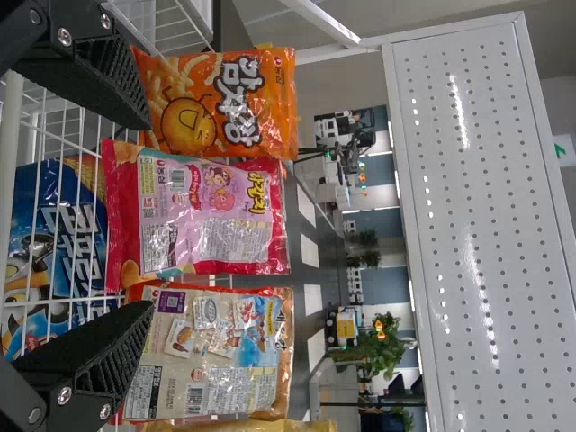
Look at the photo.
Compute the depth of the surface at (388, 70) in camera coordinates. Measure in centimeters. Approximately 50.3 centimeters.
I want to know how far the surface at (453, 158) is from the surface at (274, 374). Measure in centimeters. Approximately 36.4 centimeters.
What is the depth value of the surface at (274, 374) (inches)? Approximately 17.7 inches.
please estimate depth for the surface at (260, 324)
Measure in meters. Approximately 0.457 meters.
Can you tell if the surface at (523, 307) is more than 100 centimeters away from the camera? Nope.
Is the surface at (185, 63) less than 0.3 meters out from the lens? Nope.
